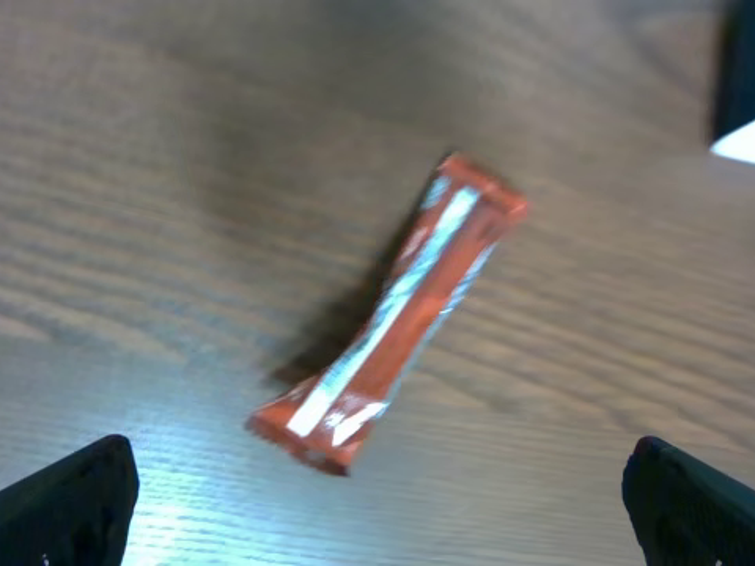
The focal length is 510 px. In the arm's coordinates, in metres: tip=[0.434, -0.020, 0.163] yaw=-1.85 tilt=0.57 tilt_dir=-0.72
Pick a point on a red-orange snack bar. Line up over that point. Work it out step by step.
Red-orange snack bar: at (318, 418)
Where the gripper would land: (288, 365)
Error right in the picture ≈ 0.010 m
Error up in the picture ≈ -0.020 m
Picture right, in the arm's axes = (cos(yaw), sin(yaw)) = (cos(-1.85), sin(-1.85)) = (-0.276, -0.961)
Picture up, in the arm's axes = (-sin(yaw), cos(yaw)) = (0.961, -0.276)
Move = error right * picture right + error up * picture up = 0.010 * (-0.276, -0.961) + (-0.020) * (0.961, -0.276) = (-0.022, -0.004) m
Target = tip + move = (0.434, -0.020) + (-0.022, -0.004) = (0.412, -0.024) m
Distance to move = sqrt((-0.022)^2 + (-0.004)^2) = 0.022 m
Lined up to begin with (within 0.02 m)? 0.022 >= 0.02, so no
